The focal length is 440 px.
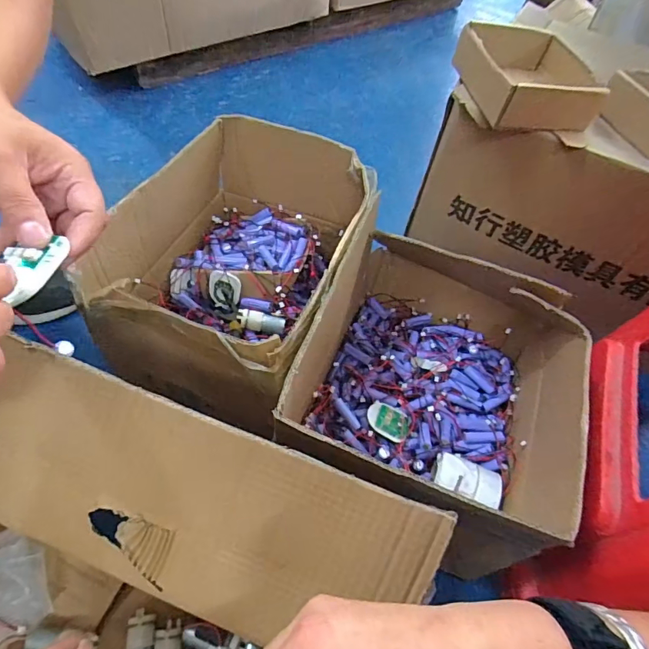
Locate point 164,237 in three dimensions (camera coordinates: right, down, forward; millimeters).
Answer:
(-234, -126, 644)

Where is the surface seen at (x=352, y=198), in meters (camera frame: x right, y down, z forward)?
(0.041, -0.186, 0.651)

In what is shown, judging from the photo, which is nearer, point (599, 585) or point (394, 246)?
point (599, 585)

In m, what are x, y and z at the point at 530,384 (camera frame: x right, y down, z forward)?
(0.284, 0.082, 0.607)

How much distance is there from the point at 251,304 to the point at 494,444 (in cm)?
39.0

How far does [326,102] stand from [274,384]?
99.1 cm

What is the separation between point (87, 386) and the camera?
0.337 metres

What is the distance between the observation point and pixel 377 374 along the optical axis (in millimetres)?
634

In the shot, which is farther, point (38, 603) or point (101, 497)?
point (38, 603)

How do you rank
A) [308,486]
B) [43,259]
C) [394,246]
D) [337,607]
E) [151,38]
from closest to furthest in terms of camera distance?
1. [337,607]
2. [43,259]
3. [308,486]
4. [394,246]
5. [151,38]

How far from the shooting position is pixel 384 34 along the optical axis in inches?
55.39

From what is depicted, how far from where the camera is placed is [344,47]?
133.9cm

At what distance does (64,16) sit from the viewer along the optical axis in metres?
0.933

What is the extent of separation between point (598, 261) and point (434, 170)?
10.84 inches

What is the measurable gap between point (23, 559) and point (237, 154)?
58.8 centimetres

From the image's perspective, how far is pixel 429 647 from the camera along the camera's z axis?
19.7cm

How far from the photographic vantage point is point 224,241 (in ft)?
2.348

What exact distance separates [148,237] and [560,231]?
1.918ft

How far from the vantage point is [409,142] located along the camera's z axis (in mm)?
1081

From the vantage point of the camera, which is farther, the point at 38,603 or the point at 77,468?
the point at 38,603

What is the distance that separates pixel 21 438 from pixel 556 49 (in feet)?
2.545

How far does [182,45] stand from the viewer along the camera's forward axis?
107.1 cm

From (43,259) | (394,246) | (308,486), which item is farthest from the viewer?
(394,246)
